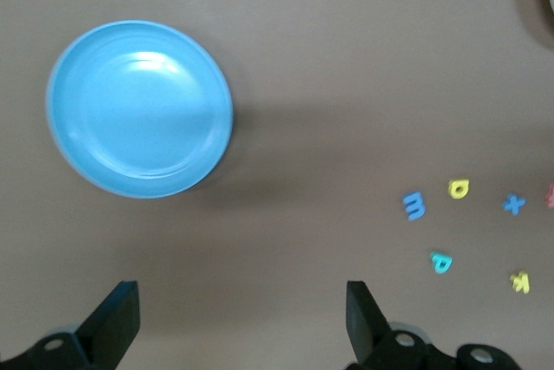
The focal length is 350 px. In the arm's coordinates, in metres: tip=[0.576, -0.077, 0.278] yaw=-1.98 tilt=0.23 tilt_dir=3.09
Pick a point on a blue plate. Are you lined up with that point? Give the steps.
Blue plate: pixel (140, 105)
Spot straight below the gripper: (237, 137)
Gap right in the image ≈ -0.110 m
Gap up in the image ≈ 0.044 m
Image right, in the arm's axes = (cos(yaw), sin(yaw)) = (cos(-1.98), sin(-1.98)) = (-0.398, -0.917)
Image up, in the arm's axes = (-sin(yaw), cos(yaw)) = (0.917, -0.398)
Move = gap right · image right + gap up · image up = -0.110 · (-0.398, -0.917) + 0.044 · (0.917, -0.398) = (0.084, 0.083) m
New position = tip + move = (0.576, -0.077) + (0.084, 0.083) = (0.660, 0.006) m
Distance to move = √(0.084² + 0.083²) = 0.118 m
Lined up (within 0.02 m)? 0.118 ≥ 0.02, so no
